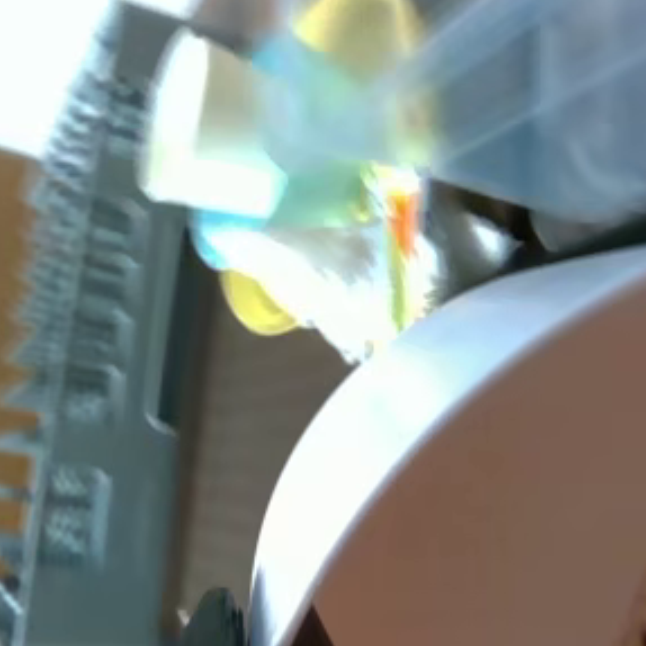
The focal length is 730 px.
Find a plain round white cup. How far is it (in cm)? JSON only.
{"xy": [210, 169], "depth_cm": 32.7}
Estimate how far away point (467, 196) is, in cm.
23.8
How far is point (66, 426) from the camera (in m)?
0.476
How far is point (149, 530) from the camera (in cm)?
48.5
